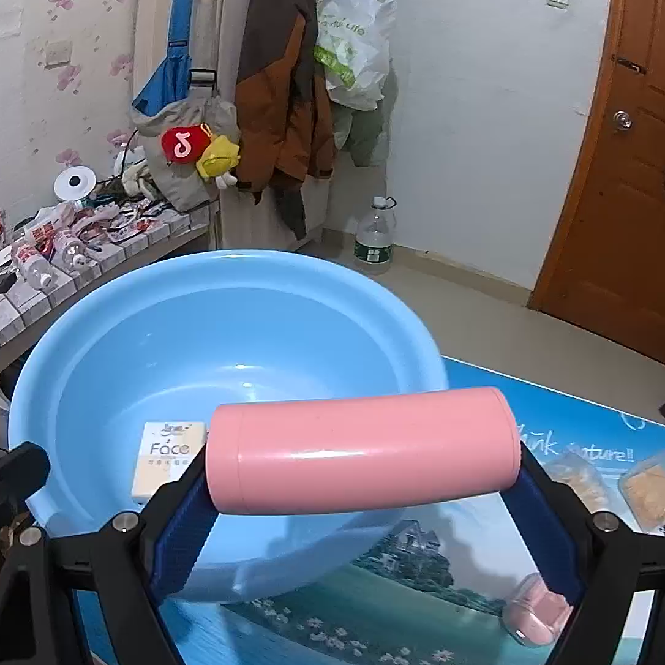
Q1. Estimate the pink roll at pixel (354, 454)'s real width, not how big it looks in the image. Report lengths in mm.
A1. roughly 31 mm

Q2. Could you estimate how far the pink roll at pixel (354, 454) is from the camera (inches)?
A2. roughly 3.7 in

